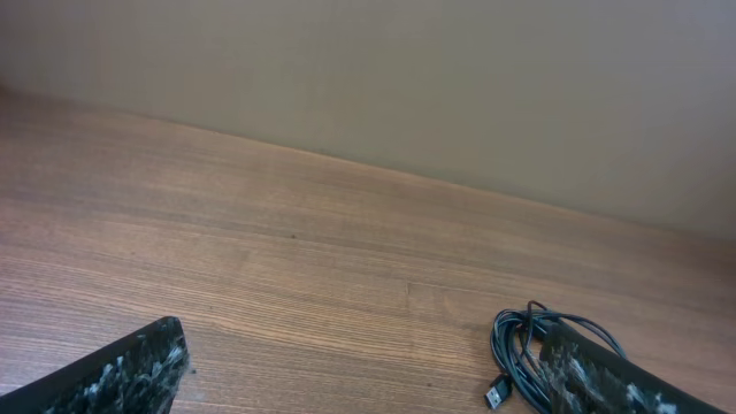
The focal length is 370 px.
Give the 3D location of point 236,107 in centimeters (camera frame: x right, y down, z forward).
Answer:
(-21.0, -15.9, 58.9)

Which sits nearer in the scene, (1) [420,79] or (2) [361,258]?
(2) [361,258]

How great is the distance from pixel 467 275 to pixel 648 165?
44.8 cm

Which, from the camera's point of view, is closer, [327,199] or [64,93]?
[327,199]

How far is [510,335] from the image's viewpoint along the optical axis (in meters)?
0.329

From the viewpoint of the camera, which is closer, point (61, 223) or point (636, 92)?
point (61, 223)

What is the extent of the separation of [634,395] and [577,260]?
50.8cm

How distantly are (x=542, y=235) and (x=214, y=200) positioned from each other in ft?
1.491

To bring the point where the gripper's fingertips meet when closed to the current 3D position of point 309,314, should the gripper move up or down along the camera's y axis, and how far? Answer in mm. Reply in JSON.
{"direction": "down", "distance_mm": 58}

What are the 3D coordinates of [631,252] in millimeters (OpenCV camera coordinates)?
(407, 69, 571)

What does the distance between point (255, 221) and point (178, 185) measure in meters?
0.111

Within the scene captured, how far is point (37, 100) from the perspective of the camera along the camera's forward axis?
0.550 meters

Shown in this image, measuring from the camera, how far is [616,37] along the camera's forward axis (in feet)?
1.748

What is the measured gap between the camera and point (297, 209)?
458mm

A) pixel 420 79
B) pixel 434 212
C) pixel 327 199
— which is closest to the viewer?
pixel 327 199

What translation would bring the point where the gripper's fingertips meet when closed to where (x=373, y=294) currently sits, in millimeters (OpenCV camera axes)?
(5, 50, 264)

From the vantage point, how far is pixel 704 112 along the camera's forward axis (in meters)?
0.586

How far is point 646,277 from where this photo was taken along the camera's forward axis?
0.511m

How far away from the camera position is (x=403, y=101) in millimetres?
584

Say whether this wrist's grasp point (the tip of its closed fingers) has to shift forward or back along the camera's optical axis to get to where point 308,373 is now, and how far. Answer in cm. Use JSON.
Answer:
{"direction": "forward", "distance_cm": 17.7}

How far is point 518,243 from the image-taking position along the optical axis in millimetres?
513

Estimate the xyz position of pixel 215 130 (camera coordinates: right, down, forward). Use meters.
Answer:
(-0.249, -0.126, 0.604)

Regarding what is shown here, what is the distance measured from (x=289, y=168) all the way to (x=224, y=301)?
0.894ft

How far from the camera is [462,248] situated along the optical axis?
0.468m

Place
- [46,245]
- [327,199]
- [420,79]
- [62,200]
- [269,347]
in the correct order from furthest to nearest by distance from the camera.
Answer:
[420,79], [327,199], [62,200], [46,245], [269,347]

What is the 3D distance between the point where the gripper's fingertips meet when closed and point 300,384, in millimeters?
197

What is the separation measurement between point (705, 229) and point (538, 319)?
591 millimetres
